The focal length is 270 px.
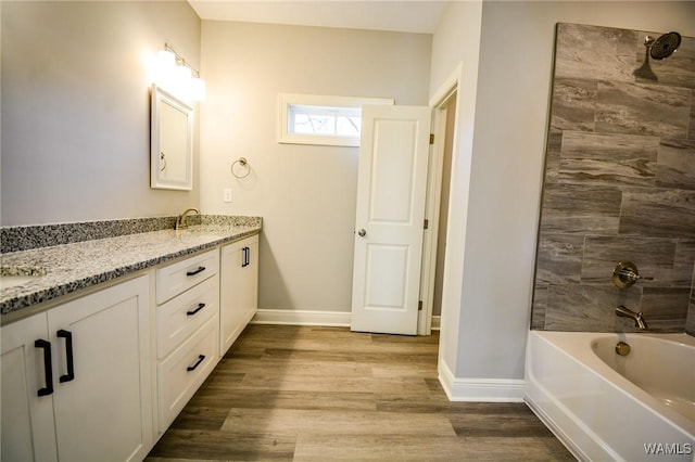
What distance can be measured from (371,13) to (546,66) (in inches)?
55.3

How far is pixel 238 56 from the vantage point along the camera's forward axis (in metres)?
2.39

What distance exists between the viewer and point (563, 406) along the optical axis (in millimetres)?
1396

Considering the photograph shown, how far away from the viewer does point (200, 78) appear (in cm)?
237

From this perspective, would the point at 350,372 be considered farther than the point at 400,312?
No

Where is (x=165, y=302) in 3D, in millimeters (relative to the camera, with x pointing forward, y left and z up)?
(1170, 782, -306)

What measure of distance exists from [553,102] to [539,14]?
0.48 metres

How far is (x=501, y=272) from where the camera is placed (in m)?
1.61

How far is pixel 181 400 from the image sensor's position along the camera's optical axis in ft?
4.35

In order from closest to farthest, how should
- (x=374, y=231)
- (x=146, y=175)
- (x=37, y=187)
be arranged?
(x=37, y=187)
(x=146, y=175)
(x=374, y=231)

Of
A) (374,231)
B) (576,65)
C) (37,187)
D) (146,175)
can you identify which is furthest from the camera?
(374,231)

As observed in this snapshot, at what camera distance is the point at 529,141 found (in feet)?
5.06

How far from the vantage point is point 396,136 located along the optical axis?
91.3 inches

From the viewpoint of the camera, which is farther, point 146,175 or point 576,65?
point 146,175

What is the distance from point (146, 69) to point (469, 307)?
2552mm

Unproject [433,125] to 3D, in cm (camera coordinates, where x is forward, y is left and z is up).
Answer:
(231, -73, 90)

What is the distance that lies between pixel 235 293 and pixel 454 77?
83.9 inches

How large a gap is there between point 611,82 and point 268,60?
8.01 feet

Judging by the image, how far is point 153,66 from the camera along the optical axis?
1.86 metres

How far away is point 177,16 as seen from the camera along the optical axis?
2.06m

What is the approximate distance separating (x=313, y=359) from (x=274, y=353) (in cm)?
32

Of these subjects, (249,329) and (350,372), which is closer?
(350,372)

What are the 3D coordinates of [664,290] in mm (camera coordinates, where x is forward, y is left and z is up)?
(1656, -1926, -360)
